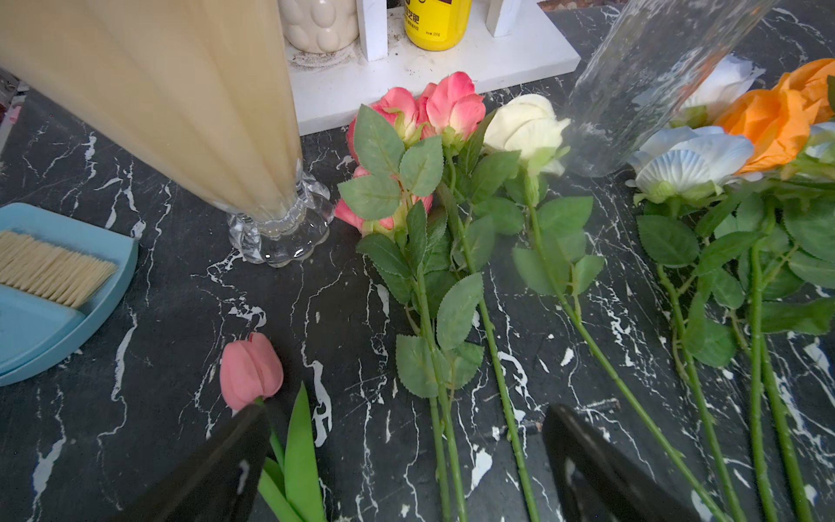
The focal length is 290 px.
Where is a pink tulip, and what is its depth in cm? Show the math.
Pixel: (251, 370)
Opposite edges: (234, 341), (259, 396)
Size in pixels = √((259 − 234)² + (396 − 341)²) = 60 px
Real size ≈ 3.8 cm
Distance = focal length × real size / size in pixels = 290 × 3.8 / 60 = 18.4 cm
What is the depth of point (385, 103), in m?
0.258
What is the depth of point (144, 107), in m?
0.112
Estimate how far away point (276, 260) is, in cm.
24.3
